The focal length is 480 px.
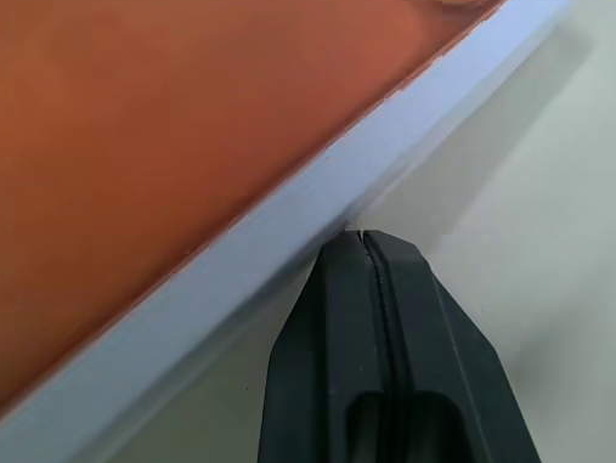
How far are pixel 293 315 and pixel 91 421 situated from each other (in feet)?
0.10

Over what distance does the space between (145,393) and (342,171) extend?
0.150 feet

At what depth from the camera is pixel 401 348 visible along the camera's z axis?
0.204 feet

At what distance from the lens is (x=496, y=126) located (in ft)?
0.41

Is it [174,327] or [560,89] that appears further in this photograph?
[560,89]

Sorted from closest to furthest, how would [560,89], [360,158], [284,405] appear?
[284,405]
[360,158]
[560,89]

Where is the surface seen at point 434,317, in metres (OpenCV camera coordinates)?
(0.017, 0.012, 0.066)

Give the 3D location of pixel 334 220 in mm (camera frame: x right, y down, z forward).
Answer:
(5, -2, 80)

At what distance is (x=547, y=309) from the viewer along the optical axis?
11.0cm

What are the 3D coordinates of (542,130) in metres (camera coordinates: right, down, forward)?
(0.064, -0.028, 0.129)

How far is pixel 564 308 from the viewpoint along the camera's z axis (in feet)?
0.36

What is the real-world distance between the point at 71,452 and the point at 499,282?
0.300 ft

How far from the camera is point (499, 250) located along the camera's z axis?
4.51 inches

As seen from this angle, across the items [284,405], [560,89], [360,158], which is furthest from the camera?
[560,89]

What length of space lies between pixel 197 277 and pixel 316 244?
0.065ft

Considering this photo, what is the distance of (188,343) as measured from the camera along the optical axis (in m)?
0.07

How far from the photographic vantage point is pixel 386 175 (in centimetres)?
8.6

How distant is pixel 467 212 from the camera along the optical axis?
0.12 m

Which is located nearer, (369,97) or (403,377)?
(403,377)

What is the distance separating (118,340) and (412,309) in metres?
0.04

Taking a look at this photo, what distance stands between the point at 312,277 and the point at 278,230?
0.01 metres

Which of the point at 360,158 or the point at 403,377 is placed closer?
the point at 403,377

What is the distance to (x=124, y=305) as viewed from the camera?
0.08 meters
